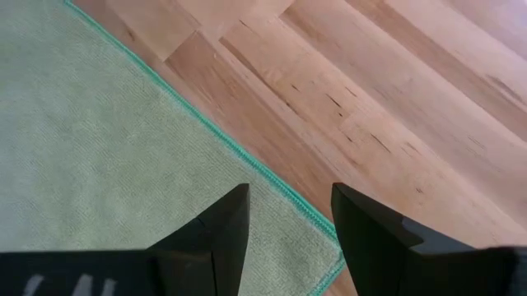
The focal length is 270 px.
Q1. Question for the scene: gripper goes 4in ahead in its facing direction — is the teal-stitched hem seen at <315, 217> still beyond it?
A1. No

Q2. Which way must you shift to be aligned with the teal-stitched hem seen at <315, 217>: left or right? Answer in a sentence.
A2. For alignment with the teal-stitched hem seen at <315, 217>, the direction of travel is right.

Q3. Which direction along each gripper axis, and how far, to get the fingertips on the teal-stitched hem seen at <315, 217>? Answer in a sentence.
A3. In the end effector's own frame, reaching the teal-stitched hem seen at <315, 217> takes a move of 0.9in right, 2.2in down and 2.6in forward.

